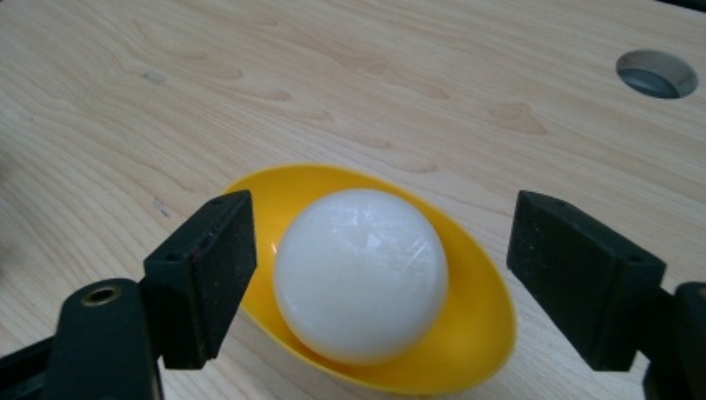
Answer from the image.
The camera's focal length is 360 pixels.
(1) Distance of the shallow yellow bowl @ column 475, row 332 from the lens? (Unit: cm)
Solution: around 13.1 cm
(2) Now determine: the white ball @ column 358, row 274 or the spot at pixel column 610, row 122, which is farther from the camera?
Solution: the spot at pixel column 610, row 122
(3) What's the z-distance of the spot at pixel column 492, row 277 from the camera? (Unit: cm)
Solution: around 13.5 cm
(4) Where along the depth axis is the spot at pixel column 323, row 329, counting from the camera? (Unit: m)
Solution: around 0.122 m
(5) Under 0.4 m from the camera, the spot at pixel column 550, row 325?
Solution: yes
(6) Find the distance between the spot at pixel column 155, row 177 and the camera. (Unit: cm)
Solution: around 23.5 cm
